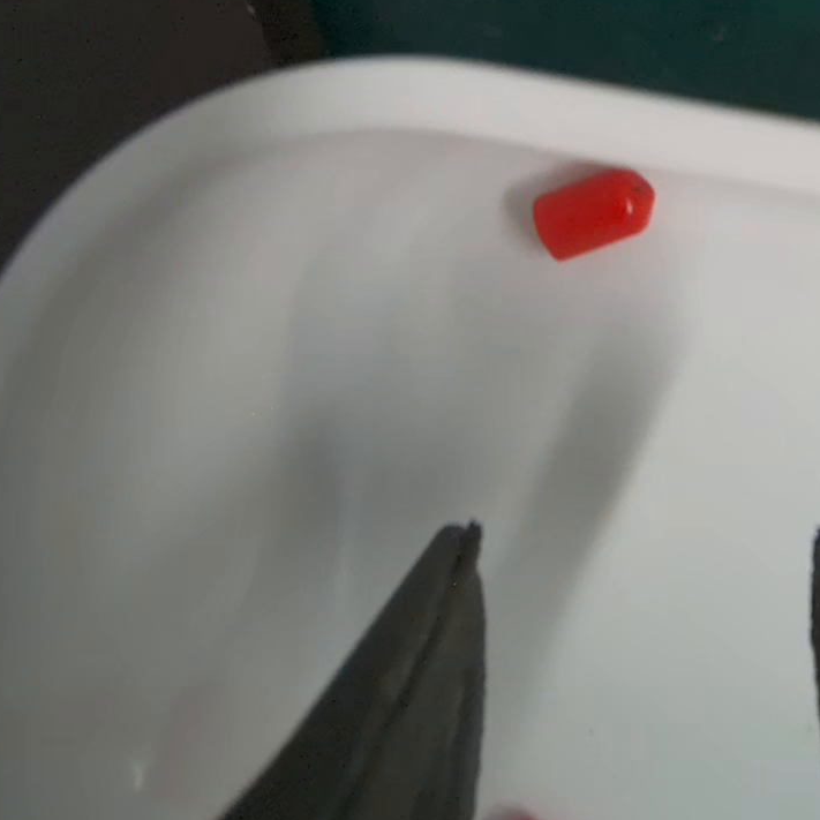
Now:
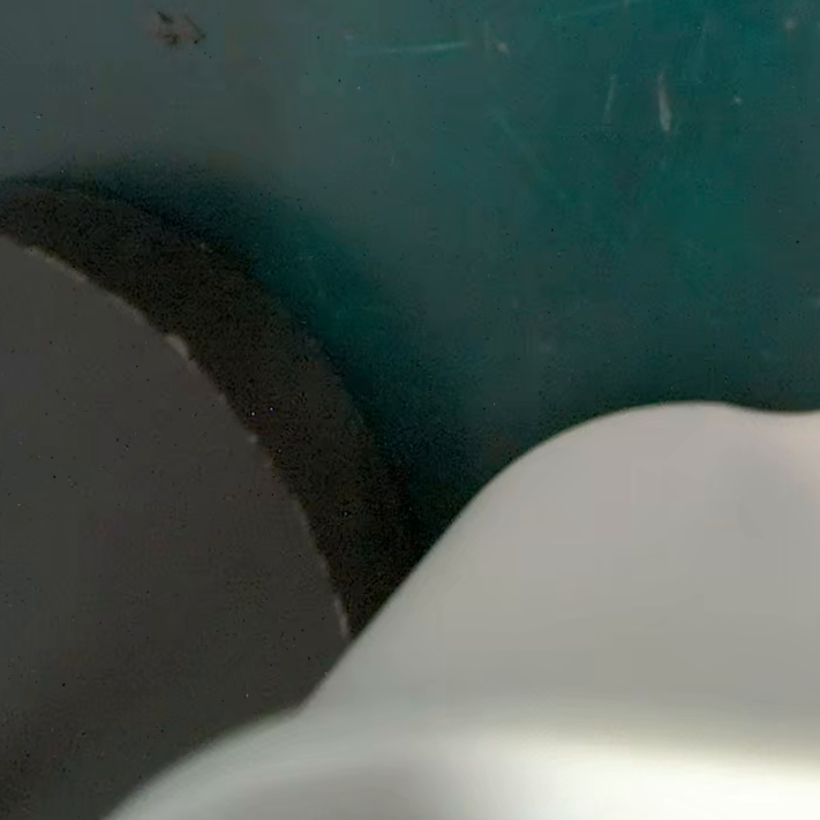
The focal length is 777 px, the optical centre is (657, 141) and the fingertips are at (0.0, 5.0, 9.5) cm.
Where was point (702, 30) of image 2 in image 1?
out of view
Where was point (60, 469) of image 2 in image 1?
[79, 4]
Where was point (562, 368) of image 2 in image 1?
[504, 52]
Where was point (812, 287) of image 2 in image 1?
[714, 25]
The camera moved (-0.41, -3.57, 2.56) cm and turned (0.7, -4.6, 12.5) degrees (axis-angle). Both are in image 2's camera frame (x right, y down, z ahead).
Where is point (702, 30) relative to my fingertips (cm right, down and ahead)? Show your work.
In image 1: out of view, so can't triangulate
Depth ≈ 9.6 cm
Right of the camera = (x - centre x) · depth / focal length = (702 - 657) · 9.6 / 777 = 0.6 cm
Down from the camera = (y - centre y) · depth / focal length = (30 - 141) · 9.6 / 777 = -1.4 cm
Offset = (right, down, depth) - fingertips = (0.6, -1.4, 9.6) - (0.0, 5.0, 9.5) = (0.6, -6.4, 0.1) cm
Would the fingertips close on that exact spot? no
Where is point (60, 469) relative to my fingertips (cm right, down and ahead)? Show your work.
In image 1: (79, 4)
Lens distortion: small, but non-square pixels can throw off triangulation
Depth ≈ 9.7 cm
Right of the camera ≈ -7.4 cm
Down from the camera ≈ 3.8 cm
Offset = (right, down, depth) - fingertips = (-7.4, 3.8, 9.7) - (0.0, 5.0, 9.5) = (-7.4, -1.2, 0.2) cm
Would the fingertips close on that exact spot? no
